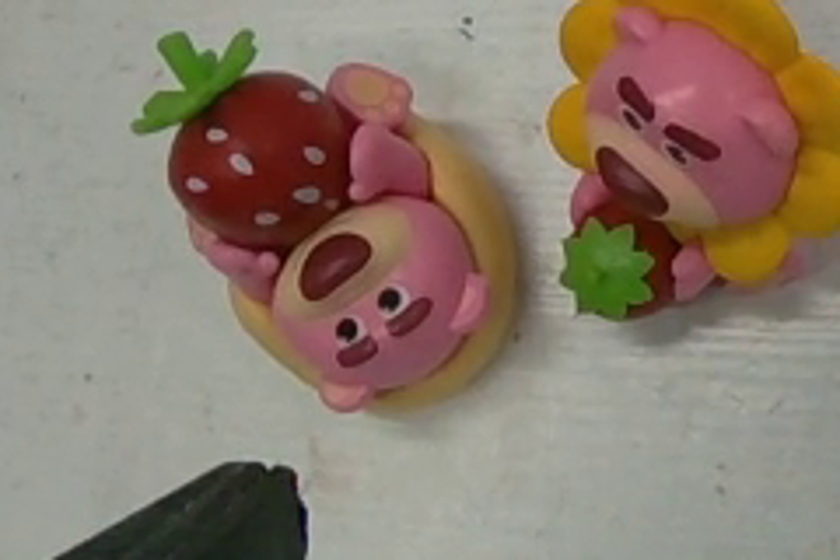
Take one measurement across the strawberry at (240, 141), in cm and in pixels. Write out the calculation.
Actual span ≈ 3.3 cm
Edge pixels: (176, 88), (330, 215)
Apparent span = sqrt((330 - 176)^2 + (215 - 88)^2) = 200 px
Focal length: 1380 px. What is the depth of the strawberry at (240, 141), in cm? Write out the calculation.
Depth = focal length * actual span / apparent span = 1380 * 3.3 / 200 = 22.8 cm
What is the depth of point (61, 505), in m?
0.278
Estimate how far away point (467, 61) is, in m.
0.275
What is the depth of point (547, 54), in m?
0.272
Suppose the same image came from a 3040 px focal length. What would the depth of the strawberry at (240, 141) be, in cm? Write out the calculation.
Depth = focal length * actual span / apparent span = 3040 * 3.3 / 200 = 50.2 cm
